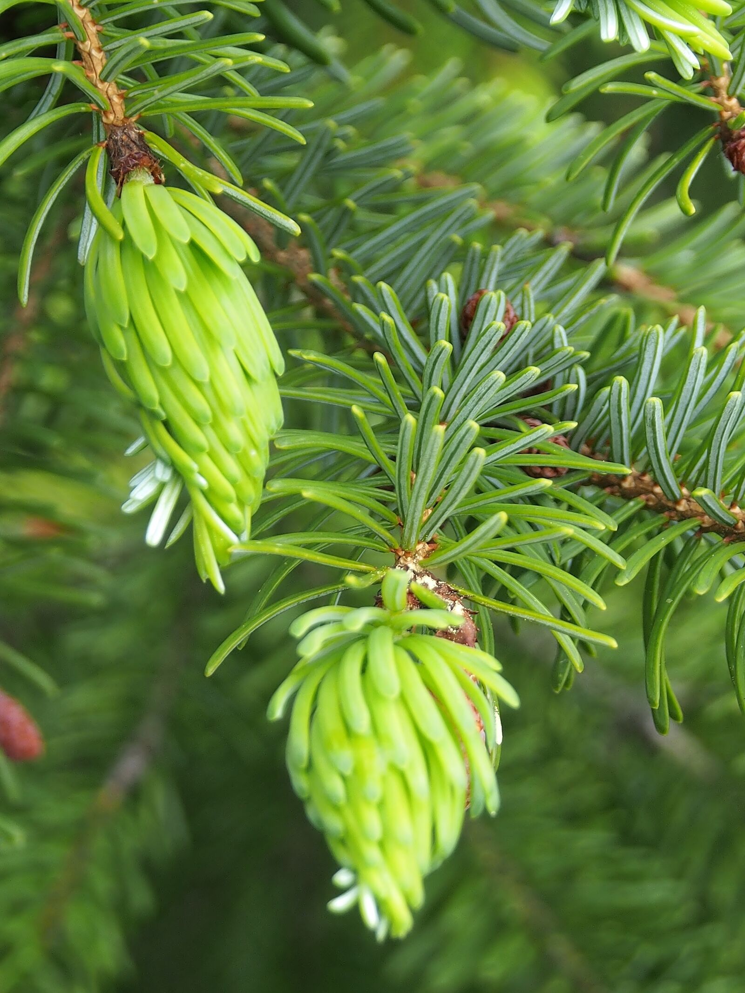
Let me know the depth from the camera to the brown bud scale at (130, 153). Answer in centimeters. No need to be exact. It's roughly 12 centimeters from the lens.
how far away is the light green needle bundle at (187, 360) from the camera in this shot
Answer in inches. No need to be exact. Close to 4 inches.
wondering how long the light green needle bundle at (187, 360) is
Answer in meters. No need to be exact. close to 0.03 meters
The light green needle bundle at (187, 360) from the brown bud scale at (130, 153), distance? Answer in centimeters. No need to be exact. Straight line: 2 centimeters.
